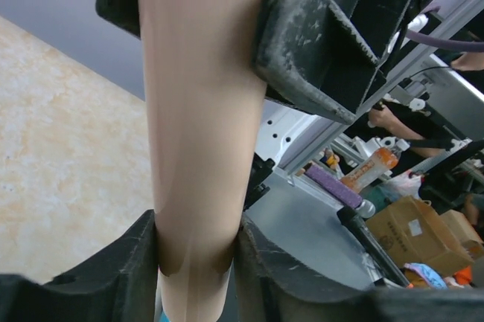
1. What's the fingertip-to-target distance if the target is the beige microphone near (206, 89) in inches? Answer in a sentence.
Right now, the beige microphone is 3.3 inches from the gripper tips.
